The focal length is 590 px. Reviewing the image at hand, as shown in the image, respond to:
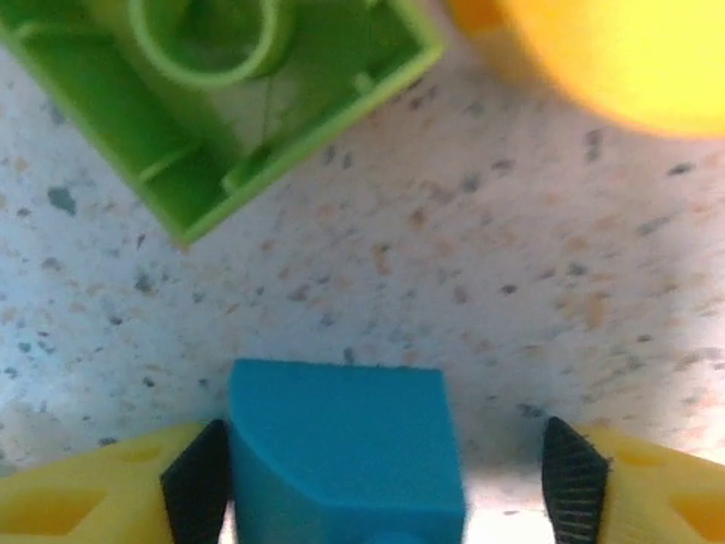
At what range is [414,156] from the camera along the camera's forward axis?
0.254ft

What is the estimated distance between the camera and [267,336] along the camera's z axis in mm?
88

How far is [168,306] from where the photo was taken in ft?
0.283

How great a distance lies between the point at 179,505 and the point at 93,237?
0.038 m

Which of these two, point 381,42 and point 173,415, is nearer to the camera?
point 381,42

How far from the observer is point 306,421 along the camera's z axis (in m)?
0.077

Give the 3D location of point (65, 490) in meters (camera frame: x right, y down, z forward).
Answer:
(-0.035, 0.026, 0.071)

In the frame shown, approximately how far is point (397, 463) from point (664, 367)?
0.047 metres

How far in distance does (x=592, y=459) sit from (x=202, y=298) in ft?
0.189

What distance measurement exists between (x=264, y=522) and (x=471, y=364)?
0.119 ft

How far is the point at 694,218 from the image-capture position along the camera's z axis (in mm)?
80

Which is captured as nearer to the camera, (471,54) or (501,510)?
(471,54)

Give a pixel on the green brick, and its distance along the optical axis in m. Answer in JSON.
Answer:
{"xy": [184, 47], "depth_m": 0.059}

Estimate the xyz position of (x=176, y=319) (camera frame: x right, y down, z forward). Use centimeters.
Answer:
(-2.7, 0.7, 8.7)

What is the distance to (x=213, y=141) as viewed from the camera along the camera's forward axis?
75 mm

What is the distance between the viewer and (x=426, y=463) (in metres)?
0.070

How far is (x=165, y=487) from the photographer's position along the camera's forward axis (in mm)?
71
